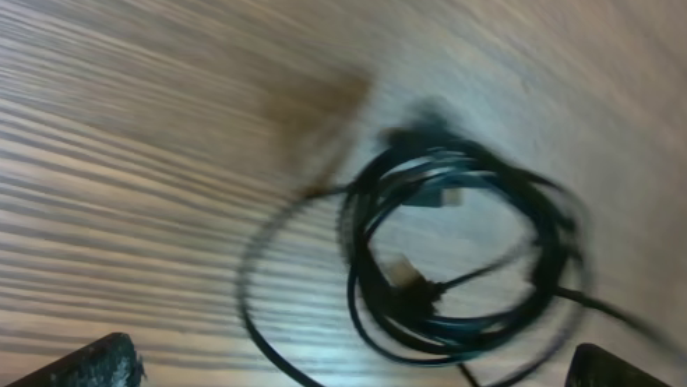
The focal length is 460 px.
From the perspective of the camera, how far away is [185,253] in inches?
9.04

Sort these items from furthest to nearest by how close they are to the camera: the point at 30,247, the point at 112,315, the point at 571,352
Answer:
the point at 571,352 > the point at 112,315 > the point at 30,247

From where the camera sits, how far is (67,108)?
18.5cm

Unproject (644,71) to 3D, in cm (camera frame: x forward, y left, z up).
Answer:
(32.1, -22.0, 8.9)

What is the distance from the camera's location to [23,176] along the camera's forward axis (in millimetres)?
188

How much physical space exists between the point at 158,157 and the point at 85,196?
0.035 m

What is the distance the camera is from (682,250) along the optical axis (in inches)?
17.90

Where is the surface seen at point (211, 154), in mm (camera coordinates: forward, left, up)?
(216, 62, 18)

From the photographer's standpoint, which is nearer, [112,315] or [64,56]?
[64,56]

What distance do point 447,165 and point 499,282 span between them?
126 mm

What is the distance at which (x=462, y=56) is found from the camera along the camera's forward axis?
0.827 ft

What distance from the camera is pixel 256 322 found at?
0.264m

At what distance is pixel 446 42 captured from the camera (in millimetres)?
244

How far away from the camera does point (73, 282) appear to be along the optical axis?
0.697ft

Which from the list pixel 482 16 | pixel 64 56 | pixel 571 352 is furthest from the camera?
pixel 571 352

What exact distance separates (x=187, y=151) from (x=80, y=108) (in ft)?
0.149

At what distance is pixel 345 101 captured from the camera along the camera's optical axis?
0.233m

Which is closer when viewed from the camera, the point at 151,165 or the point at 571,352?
the point at 151,165

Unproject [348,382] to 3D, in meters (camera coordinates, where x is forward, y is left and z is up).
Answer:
(0.318, -0.004, -0.133)

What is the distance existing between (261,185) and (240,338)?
0.096 metres

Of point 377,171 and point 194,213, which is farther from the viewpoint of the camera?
point 377,171

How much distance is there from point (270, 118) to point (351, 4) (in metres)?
0.066

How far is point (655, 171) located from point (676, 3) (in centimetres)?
13.7
